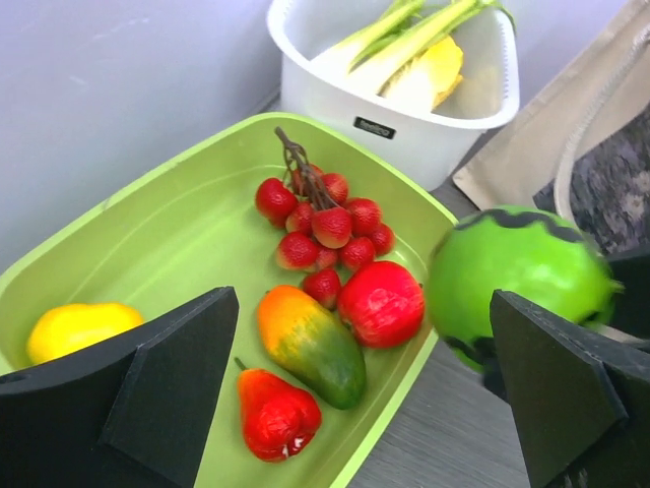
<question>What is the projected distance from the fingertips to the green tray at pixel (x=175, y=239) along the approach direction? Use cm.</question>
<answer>19.9 cm.</answer>
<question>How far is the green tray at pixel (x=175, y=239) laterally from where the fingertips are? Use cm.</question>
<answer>18.8 cm to the left.</answer>
